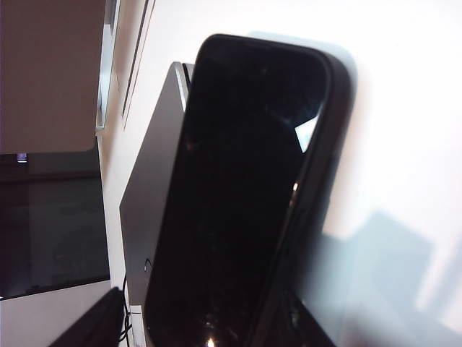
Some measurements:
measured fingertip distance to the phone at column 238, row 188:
4 cm.
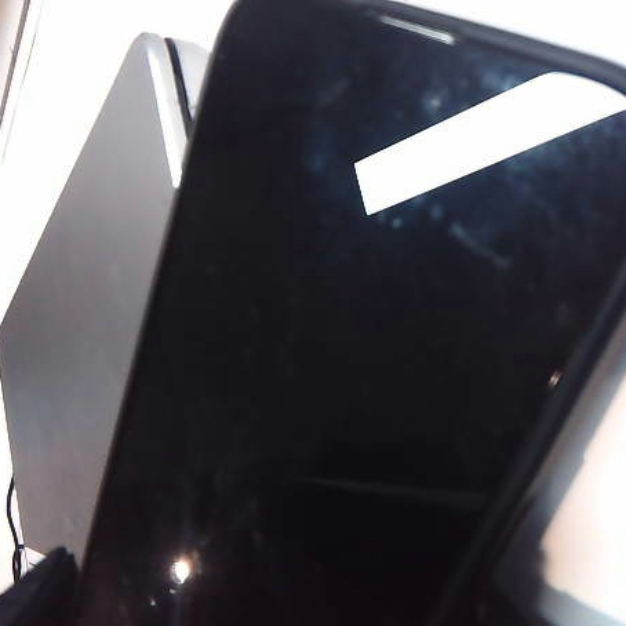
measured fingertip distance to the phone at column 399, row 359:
4 cm.
